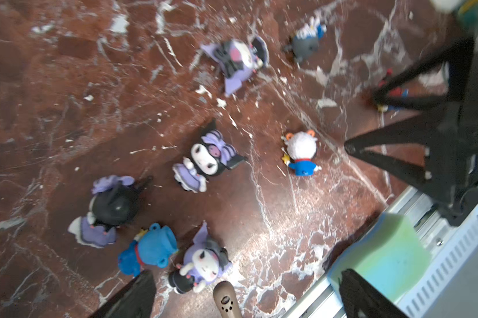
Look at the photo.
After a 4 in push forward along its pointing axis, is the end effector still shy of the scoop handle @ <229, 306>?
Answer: No.
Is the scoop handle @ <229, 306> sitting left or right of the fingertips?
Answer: left
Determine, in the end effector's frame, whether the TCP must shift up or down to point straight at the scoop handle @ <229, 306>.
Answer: Down.
